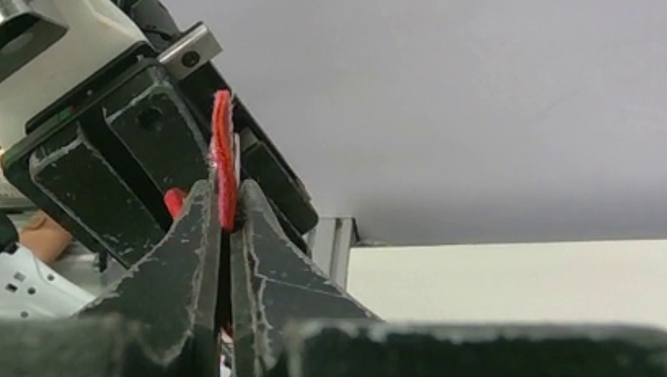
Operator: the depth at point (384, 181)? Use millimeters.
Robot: 786
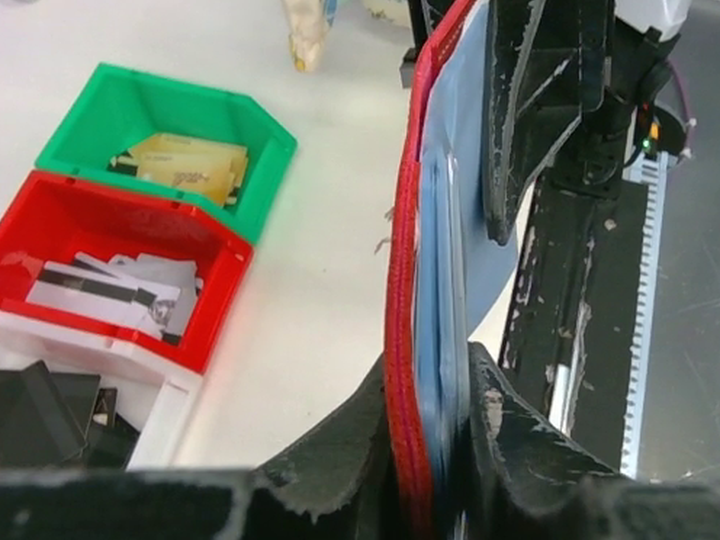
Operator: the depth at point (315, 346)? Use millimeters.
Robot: 551
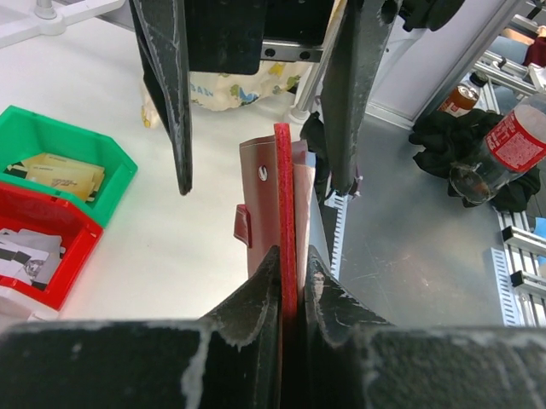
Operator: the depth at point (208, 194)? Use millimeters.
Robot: 638
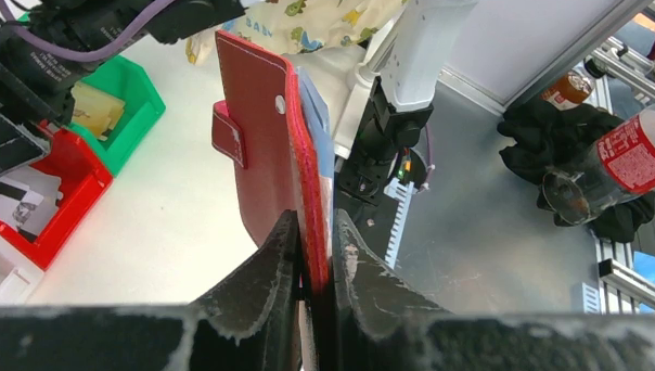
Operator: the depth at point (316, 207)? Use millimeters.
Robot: 113
